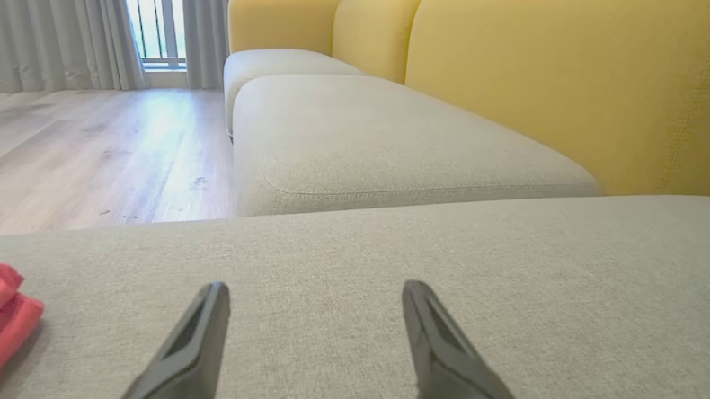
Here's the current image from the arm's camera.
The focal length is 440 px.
Question: Checking: how far is pixel (x=57, y=260) from my camera right now? Report lengths in cm.
Answer: 30.5

Question: Estimate the camera's range to pixel (x=470, y=156). Report lengths in cm.
Answer: 71.1

Question: Estimate depth: pixel (x=627, y=159). Report lengths in cm.
Answer: 74.8

Question: Depth to pixel (x=398, y=88), please. Report lengths in cm.
Answer: 136.3

Question: Tell me the distance between pixel (x=470, y=156) and pixel (x=591, y=318). Report lengths in cm.
Answer: 46.1

Question: So how far away from us is pixel (x=591, y=318) in this picture? Report lengths in cm.
Answer: 27.2

Question: Which one is more distant from the lens: pixel (x=514, y=73) or pixel (x=610, y=376)?
Answer: pixel (x=514, y=73)

